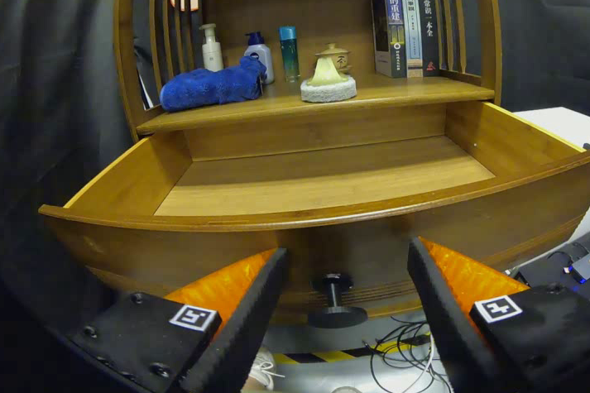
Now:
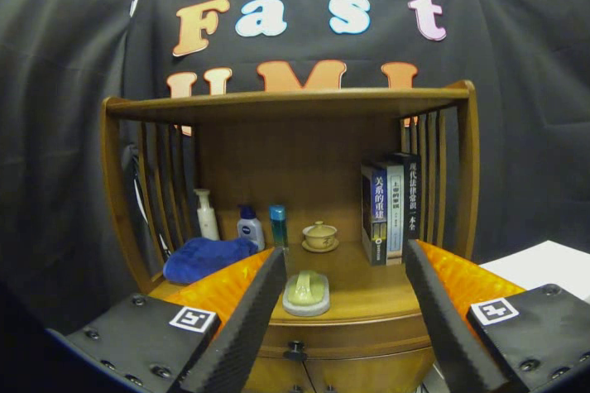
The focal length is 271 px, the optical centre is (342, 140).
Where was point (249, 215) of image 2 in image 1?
[257, 41]
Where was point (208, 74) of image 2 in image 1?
out of view
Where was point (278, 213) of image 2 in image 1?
[288, 31]
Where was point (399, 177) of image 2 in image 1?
out of view
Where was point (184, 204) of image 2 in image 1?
[189, 45]
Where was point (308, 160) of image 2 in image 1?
out of view
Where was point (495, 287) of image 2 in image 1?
on the gripper
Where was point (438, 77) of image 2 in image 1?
out of view
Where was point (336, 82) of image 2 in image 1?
out of view
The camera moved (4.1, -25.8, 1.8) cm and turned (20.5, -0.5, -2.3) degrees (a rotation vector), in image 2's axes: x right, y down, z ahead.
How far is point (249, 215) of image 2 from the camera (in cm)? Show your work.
Same point in image 1: (257, 41)
Lens distortion: too large to triangulate
Depth by eye ≈ 60.9 cm
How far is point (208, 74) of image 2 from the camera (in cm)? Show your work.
Same point in image 1: out of view, so can't triangulate
Depth by eye ≈ 101.7 cm
